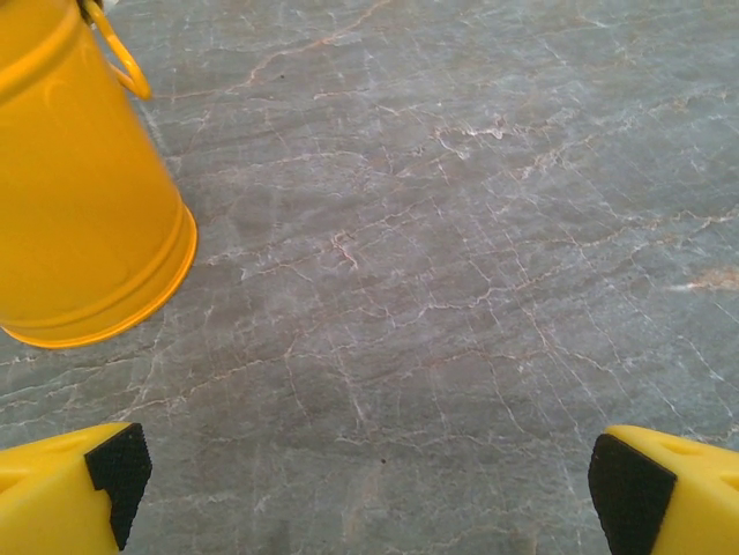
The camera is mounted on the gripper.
<question>Please report the distance between the lens and the point at (118, 29). Reply in plain English.</question>
<answer>That's 352 millimetres.</answer>
<question>Please report the distance between the lens and the point at (119, 460). Reply in plain English.</question>
<answer>That's 86 millimetres.</answer>
<question>Please report the distance between the lens and the point at (441, 212). Reply in plain English.</question>
<answer>That's 212 millimetres.</answer>
<question>Please report the distance between the lens and the point at (620, 222). Reply in plain English.</question>
<answer>That's 200 millimetres.</answer>
<question>Please report the distance between the lens and the point at (439, 191). Reply in plain English.</question>
<answer>That's 220 millimetres.</answer>
<question>Please report the distance between the lens and the point at (131, 305). Reply in plain English.</question>
<answer>That's 183 millimetres.</answer>
